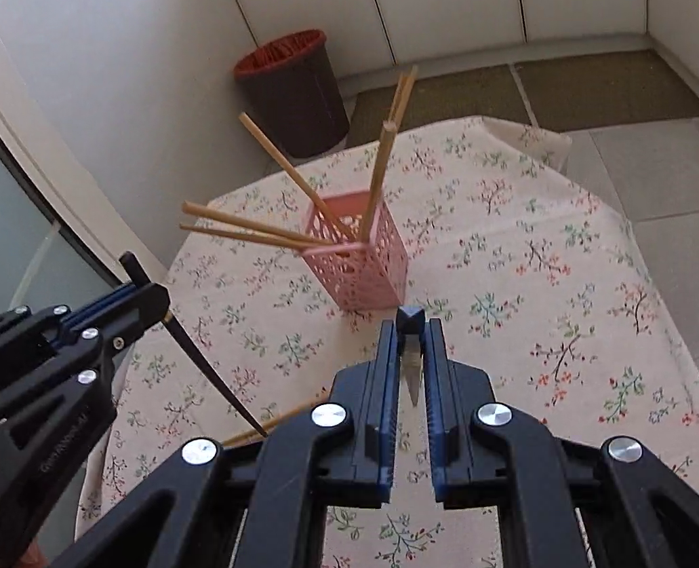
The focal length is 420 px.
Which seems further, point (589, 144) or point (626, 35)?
point (626, 35)

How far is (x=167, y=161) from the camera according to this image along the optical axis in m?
0.80

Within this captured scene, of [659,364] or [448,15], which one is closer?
[659,364]

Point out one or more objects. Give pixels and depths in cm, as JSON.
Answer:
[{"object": "cloth", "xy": [521, 259], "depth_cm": 39.4}, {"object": "pink holder", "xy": [362, 269], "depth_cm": 37.6}]

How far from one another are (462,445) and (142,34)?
3.101 feet

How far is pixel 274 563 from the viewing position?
1.89 inches

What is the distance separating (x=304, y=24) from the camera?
1.05 meters

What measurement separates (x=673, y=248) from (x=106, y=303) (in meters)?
0.79

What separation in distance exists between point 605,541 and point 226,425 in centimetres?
40.6

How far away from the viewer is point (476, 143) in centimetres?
50.2

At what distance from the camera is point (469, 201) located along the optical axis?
1.531 ft

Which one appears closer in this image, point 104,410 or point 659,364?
point 104,410

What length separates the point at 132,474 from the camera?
1.326 ft

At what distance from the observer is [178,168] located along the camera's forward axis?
32.75 inches

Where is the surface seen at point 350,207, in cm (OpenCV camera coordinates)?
(0.0, -7.5, 40.6)

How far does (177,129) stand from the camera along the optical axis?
824 mm

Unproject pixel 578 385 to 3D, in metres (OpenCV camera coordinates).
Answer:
(0.184, 0.090, 0.301)

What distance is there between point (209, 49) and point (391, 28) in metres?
0.52
